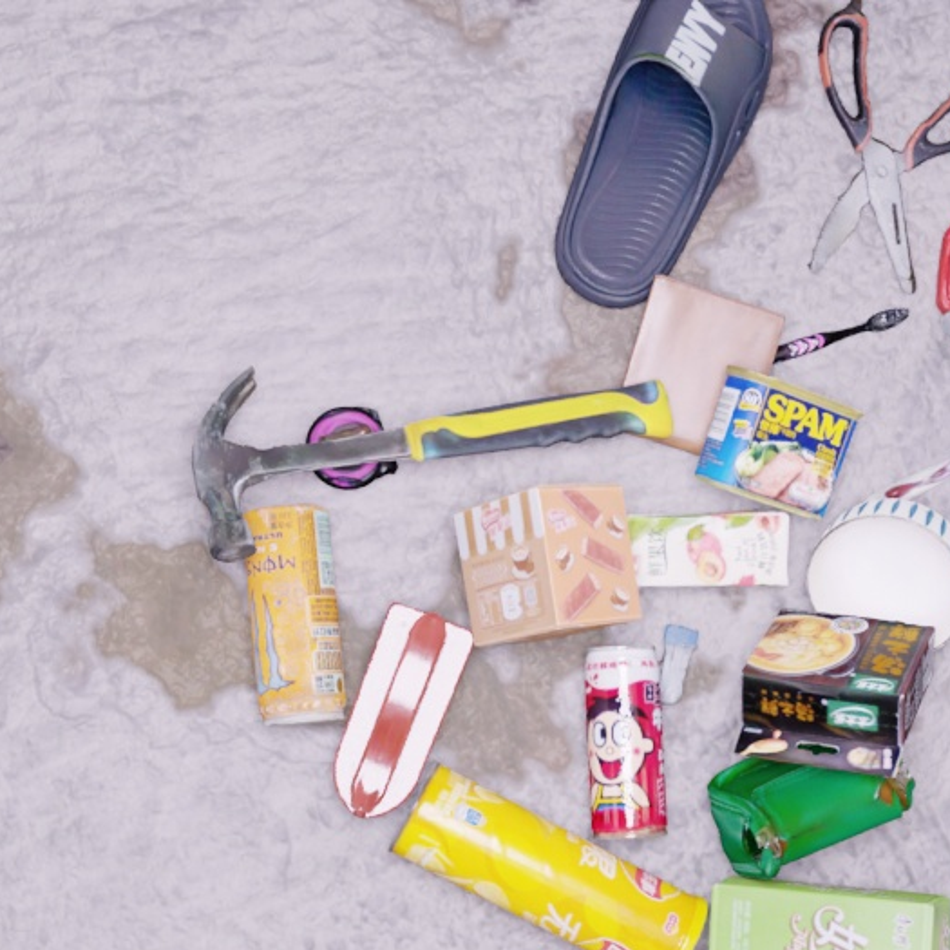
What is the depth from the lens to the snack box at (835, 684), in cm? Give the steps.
Edges: (742, 676), (922, 702)
Physical size across the line of sight ≈ 12.4 cm
Apparent size = √((922 − 742)² + (702 − 676)²) = 182 px
Focal length ≈ 1660 px
Distance = focal length × physical size ÷ apparent size = 1660 × 12.4 ÷ 182 = 113.1 cm
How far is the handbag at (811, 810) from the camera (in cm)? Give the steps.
Edges: (731, 865), (912, 780)
Physical size across the line of sight ≈ 13.8 cm
Apparent size = √((912 − 731)² + (865 − 780)²) = 200 px
Distance = focal length × physical size ÷ apparent size = 1660 × 13.8 ÷ 200 = 114.5 cm
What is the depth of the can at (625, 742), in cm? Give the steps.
Edges: (620, 646), (628, 838)
Physical size across the line of sight ≈ 13.4 cm
Apparent size = √((628 − 620)² + (838 − 646)²) = 192 px
Distance = focal length × physical size ÷ apparent size = 1660 × 13.4 ÷ 192 = 115.9 cm
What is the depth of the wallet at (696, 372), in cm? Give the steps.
Edges: (721, 295), (669, 446)
Physical size across the line of sight ≈ 11.4 cm
Apparent size = √((721 − 669)² + (446 − 295)²) = 160 px
Distance = focal length × physical size ÷ apparent size = 1660 × 11.4 ÷ 160 = 118.3 cm
